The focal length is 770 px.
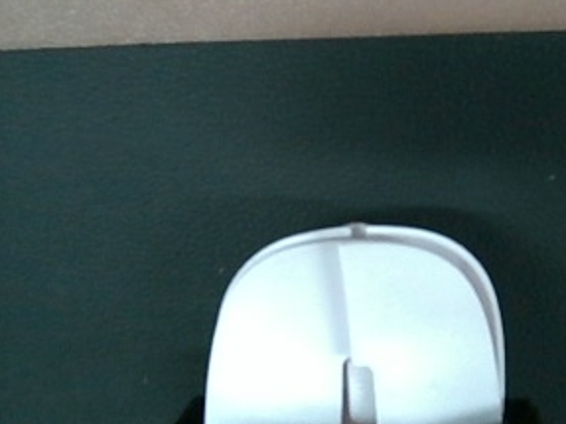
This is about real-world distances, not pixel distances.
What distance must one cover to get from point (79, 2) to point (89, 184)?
0.041m

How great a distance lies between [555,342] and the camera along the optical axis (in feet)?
0.575

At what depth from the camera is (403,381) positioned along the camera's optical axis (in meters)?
0.143

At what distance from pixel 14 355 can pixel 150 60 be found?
0.259 feet

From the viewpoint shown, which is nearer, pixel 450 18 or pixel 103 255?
pixel 450 18

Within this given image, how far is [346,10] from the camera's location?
166 mm

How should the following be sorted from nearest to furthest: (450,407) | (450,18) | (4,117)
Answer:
(450,407)
(450,18)
(4,117)

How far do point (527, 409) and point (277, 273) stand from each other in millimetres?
58

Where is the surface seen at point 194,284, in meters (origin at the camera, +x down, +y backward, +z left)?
(0.017, -0.185, 0.020)

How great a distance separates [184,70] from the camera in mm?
174

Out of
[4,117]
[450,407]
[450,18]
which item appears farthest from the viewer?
[4,117]

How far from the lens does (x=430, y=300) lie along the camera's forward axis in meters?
0.141

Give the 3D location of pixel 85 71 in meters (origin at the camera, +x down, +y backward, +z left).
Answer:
(-0.031, -0.177, 0.043)

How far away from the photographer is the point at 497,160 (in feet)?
0.550

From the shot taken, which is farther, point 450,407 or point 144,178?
point 144,178

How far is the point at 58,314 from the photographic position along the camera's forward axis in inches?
7.56

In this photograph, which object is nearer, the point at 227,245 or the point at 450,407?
the point at 450,407

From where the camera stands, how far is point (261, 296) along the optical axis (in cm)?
14.6

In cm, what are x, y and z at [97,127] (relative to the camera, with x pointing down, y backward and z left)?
(-1.9, -18.0, 4.1)

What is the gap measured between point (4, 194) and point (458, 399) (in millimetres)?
113

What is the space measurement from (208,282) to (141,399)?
0.034 metres

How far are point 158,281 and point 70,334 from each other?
0.084 feet

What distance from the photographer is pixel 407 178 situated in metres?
0.172
